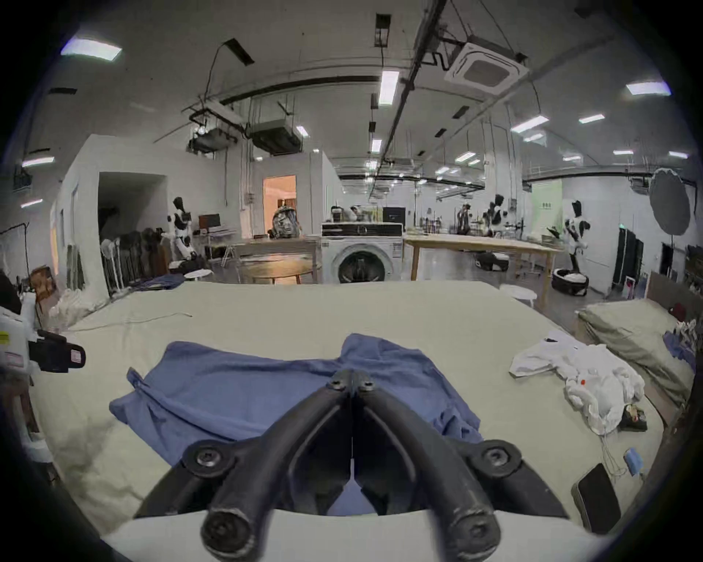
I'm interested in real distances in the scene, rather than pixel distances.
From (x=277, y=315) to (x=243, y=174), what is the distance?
21.312 ft

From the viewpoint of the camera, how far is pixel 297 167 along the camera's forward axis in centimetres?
578.3

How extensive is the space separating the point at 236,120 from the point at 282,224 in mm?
4204

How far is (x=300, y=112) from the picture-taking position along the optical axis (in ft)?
19.045

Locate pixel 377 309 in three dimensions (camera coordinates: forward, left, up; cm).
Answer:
(71.2, -9.1, -9.8)

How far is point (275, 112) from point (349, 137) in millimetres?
3257

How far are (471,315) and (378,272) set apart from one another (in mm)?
965

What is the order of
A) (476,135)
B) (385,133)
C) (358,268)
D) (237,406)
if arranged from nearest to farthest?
(237,406)
(358,268)
(476,135)
(385,133)

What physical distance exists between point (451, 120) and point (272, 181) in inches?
290.33

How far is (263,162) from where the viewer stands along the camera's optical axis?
5705mm

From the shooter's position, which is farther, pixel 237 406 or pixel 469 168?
pixel 469 168

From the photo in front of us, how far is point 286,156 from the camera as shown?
5.664 meters

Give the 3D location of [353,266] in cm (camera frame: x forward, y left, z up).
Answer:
(157.9, -1.3, 11.3)

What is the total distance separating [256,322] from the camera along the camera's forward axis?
0.608 m

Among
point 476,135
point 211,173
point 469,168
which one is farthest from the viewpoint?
point 469,168

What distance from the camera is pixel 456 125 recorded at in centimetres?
634.9

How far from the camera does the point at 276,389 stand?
348mm

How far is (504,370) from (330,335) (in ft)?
1.481

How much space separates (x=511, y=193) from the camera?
15.768 feet

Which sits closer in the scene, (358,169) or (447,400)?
(447,400)

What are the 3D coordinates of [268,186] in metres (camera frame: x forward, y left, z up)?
(6.246, 2.811, 3.213)

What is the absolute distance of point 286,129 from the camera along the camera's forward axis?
4.275 metres

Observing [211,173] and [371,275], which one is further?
[211,173]
